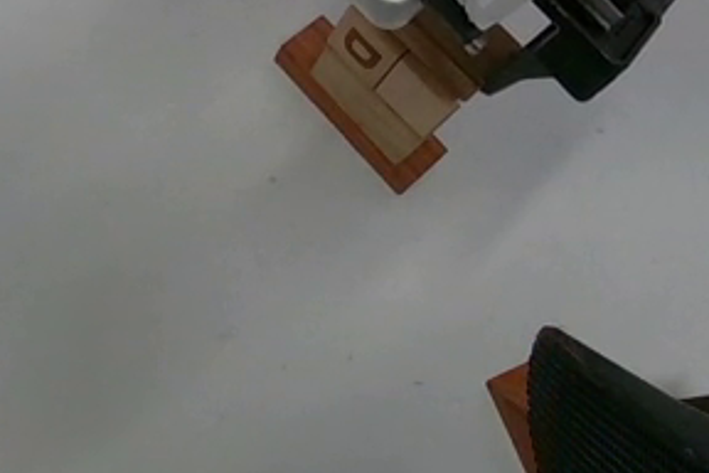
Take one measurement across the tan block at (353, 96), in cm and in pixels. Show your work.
Real size ≈ 5.8 cm
Opposite edges: (318, 62), (410, 151)
Size in the image = √((410 - 318)² + (151 - 62)²) = 128 px
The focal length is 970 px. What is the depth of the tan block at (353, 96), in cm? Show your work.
Distance from the camera = focal length × real size / size in the image = 970 × 5.8 / 128 = 44.0 cm
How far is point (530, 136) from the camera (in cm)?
49.1
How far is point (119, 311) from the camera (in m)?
0.40
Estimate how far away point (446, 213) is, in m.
0.46
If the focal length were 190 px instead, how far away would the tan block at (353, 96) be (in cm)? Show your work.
Distance from the camera = focal length × real size / size in the image = 190 × 5.8 / 128 = 8.6 cm
